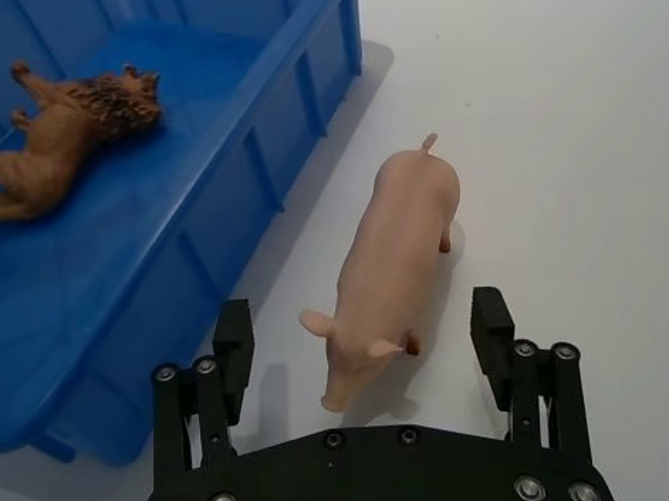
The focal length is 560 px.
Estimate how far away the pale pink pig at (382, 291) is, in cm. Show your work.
Actual size ≈ 9.0 cm
Endpoints: (322, 404), (450, 165)
Size in the image = sqrt((450 - 322)^2 + (404 - 165)^2) = 271 px
Depth = focal length * actual size / size in the image = 560 * 9.0 / 271 = 18.6 cm
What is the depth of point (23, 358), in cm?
21.4
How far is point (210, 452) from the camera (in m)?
0.13
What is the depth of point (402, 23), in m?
0.33
